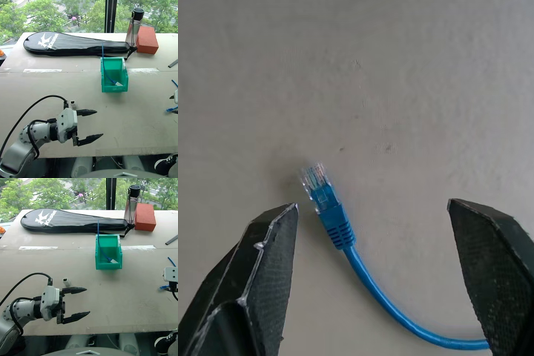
Q: Estimate how far from the lens the point at (227, 295) is.
A: 5.9 centimetres
Q: Estimate how far from the lens the point at (265, 22) is.
A: 12.1 centimetres
Q: Estimate how far from the lens the point at (507, 172) is.
A: 16.6 centimetres
Q: Estimate how far from the lens the point at (341, 100) is.
A: 13.5 centimetres
Q: Estimate how far from the lens the point at (389, 243) is.
A: 15.2 centimetres
Q: Estimate how far from the lens the point at (369, 126) is.
A: 14.1 centimetres
